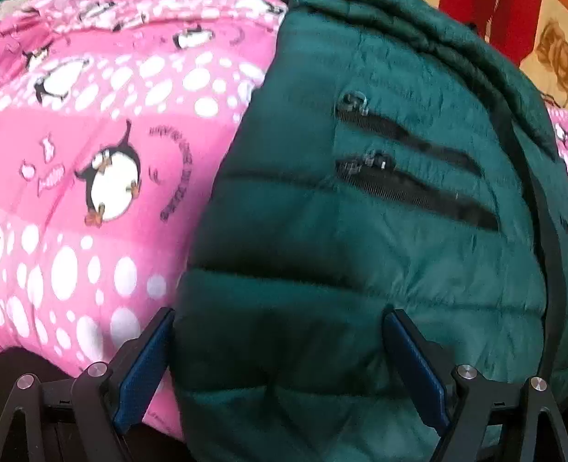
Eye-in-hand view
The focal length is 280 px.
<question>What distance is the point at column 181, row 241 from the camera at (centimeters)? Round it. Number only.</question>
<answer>12</answer>
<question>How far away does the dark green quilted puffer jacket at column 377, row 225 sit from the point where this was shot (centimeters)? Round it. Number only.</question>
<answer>12</answer>
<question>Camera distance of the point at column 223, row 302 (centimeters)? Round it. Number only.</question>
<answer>10</answer>
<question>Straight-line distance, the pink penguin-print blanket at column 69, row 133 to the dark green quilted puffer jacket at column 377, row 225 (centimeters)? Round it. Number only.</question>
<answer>18</answer>
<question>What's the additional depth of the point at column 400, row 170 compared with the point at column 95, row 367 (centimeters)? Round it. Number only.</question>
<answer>7</answer>
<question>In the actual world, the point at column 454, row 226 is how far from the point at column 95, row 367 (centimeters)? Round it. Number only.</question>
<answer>16</answer>
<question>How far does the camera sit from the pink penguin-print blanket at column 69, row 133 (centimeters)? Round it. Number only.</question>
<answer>13</answer>
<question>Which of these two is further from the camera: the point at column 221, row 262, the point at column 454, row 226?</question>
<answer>point at column 454, row 226</answer>
